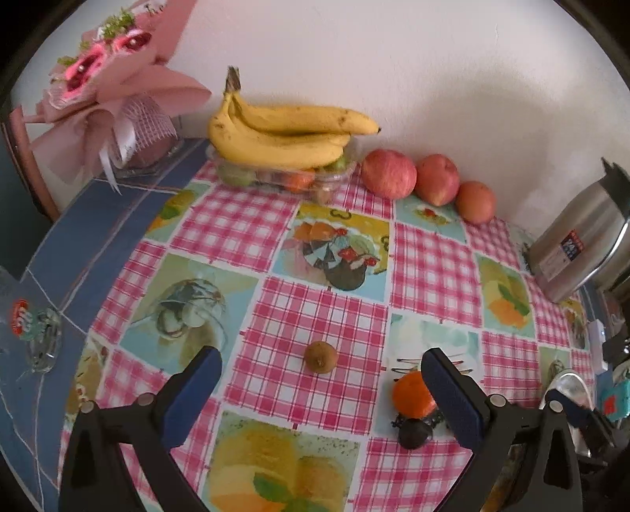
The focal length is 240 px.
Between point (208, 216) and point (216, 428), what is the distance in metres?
0.225

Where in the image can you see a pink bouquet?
[106, 91]

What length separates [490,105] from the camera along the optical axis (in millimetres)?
219

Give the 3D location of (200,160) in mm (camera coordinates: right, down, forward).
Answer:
(-195, -191, 326)

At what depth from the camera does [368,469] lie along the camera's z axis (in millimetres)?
148

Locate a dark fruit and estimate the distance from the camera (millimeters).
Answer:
[414,433], 151 millimeters

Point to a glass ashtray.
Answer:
[39,338]

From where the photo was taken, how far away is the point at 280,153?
241 millimetres

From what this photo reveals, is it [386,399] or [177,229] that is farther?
[177,229]

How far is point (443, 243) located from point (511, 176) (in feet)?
0.711

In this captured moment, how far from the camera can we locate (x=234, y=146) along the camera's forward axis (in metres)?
0.235

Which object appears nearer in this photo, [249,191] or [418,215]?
[249,191]

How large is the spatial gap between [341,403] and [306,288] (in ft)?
0.358

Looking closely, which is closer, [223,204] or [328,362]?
[328,362]

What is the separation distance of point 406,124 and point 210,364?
1.236ft

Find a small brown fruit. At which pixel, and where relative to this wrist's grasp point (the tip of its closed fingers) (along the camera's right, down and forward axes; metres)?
[320, 357], offset (0.001, 0.025, 0.044)

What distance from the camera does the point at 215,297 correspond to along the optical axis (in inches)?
8.28

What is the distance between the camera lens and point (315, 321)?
0.698ft

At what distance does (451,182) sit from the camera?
0.292 metres

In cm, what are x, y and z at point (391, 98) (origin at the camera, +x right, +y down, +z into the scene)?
(10.3, -25.5, 26.5)

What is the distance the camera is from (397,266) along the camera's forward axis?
0.255 metres
